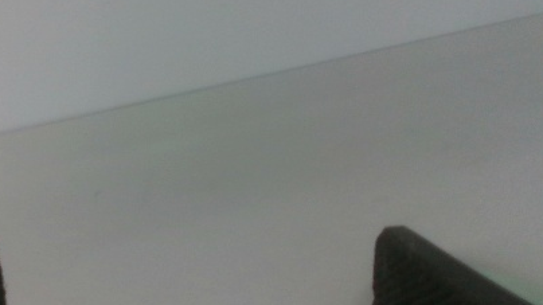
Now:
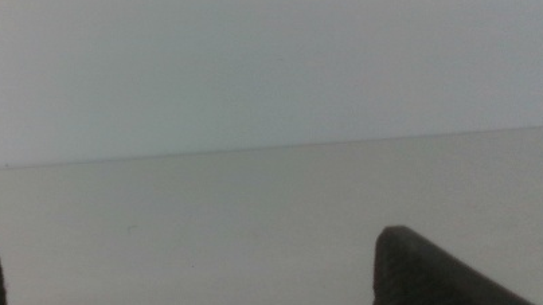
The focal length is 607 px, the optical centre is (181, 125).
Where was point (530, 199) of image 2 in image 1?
[467, 109]
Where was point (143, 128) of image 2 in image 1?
[94, 85]
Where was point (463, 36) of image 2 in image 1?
out of view
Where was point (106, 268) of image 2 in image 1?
[78, 241]
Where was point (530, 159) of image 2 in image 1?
[469, 61]
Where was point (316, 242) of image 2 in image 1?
[270, 185]
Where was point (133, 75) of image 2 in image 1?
[76, 40]
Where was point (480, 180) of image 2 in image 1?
[421, 93]
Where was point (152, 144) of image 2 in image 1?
[106, 98]
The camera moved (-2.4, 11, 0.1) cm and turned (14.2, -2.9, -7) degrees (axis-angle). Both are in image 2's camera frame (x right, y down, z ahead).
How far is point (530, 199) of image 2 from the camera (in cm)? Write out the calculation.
Match in image 1: (467, 109)
Lens distortion: small
With the camera's turn undone = (467, 109) rotated by (-14.2, 2.9, 7) degrees = (506, 303)
Parallax in y = 303 - 199 = 104 px
Pixels from centre = 303 - 125 = 178 px
Depth = (focal length · move down - pixels from centre · move ahead) / parallax = (607 · 11 - 178 · 0.1) / 104 = (6677 - 17.8) / 104 = 6659.2 / 104 = 64.0 cm
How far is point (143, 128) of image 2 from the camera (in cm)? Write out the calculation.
Match in image 1: (94, 85)
Lens distortion: small
With the camera's turn undone = (94, 85) rotated by (-14.2, 2.9, 7) degrees = (121, 228)
Parallax in y = 228 - 128 = 100 px
Pixels from centre = 228 - 125 = 103 px
Depth = (focal length · move down - pixels from centre · move ahead) / parallax = (607 · 11 - 103 · 0.1) / 100 = (6677 - 10.3) / 100 = 6666.7 / 100 = 66.7 cm
